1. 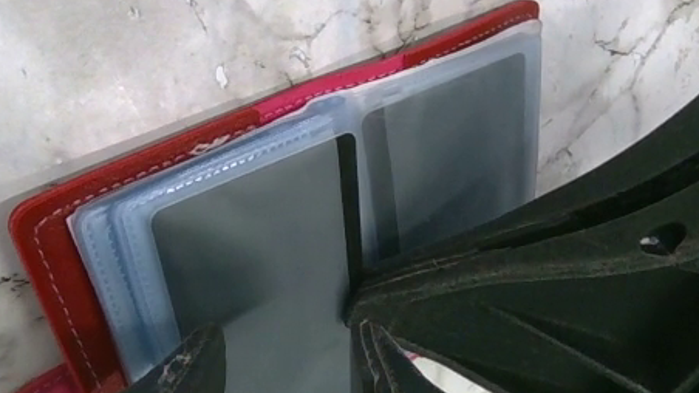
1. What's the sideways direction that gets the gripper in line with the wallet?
left
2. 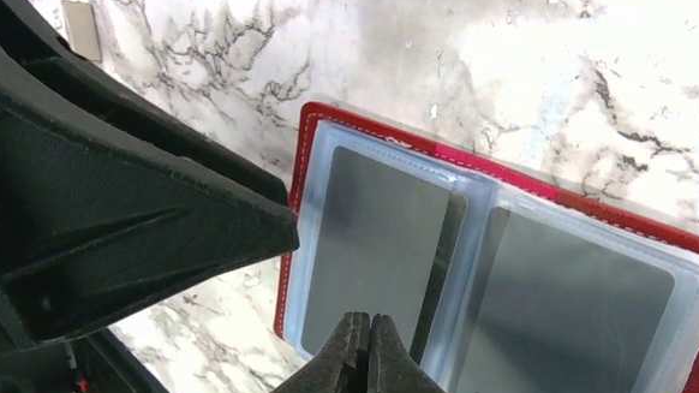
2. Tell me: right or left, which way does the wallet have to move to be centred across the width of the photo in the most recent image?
left
